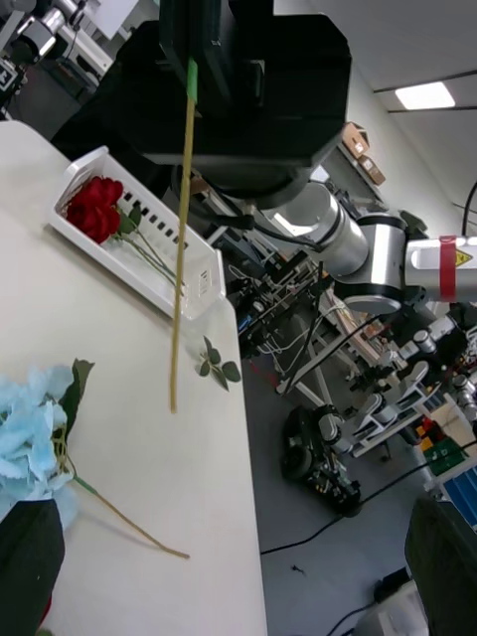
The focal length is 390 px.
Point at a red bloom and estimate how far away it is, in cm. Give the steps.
Position in the image: (94, 211)
Opposite edges: (80, 191), (119, 221)
Size in pixels = √((119 − 80)² + (221 − 191)²) = 49 px
Physical size ≈ 9.3 cm
Distance = focal length × physical size ÷ size in pixels = 390 × 9.3 ÷ 49 = 74.0 cm
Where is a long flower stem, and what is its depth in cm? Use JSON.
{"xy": [108, 504], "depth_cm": 41.7}
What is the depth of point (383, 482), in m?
3.294
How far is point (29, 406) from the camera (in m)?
0.329
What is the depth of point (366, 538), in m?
2.500
